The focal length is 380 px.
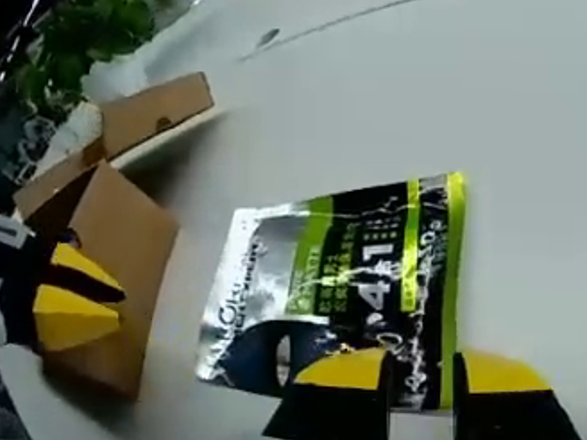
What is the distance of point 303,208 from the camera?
0.794ft

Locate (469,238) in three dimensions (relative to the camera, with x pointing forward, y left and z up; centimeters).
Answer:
(16.5, -8.2, -1.0)

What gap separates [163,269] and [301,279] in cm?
14.9

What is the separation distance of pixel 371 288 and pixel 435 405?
0.065m

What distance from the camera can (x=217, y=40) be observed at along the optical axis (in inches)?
25.49

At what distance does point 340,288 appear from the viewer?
0.625 feet

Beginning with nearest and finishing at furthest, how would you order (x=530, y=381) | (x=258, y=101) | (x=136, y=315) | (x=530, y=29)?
1. (x=530, y=381)
2. (x=530, y=29)
3. (x=136, y=315)
4. (x=258, y=101)

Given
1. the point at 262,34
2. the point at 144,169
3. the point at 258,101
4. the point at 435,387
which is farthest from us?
the point at 262,34

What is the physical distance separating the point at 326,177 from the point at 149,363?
19.4 cm

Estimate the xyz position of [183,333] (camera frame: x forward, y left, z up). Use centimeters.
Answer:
(25.3, 8.2, -7.9)

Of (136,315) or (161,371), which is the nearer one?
(161,371)

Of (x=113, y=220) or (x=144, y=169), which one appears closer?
(x=113, y=220)

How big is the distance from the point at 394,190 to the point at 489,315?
3.52 inches

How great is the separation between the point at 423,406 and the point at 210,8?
111.4 cm

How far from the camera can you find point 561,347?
0.115m

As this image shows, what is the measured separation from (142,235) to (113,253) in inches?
1.27

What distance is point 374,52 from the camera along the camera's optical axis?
30.7 cm

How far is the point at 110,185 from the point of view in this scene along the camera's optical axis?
273 mm

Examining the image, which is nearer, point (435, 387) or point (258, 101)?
point (435, 387)

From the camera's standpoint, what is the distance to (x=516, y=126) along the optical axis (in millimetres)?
180

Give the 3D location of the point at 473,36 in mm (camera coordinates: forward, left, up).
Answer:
(244, -133, 144)

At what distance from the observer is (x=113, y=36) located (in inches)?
24.99

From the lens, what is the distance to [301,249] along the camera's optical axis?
22.2 cm
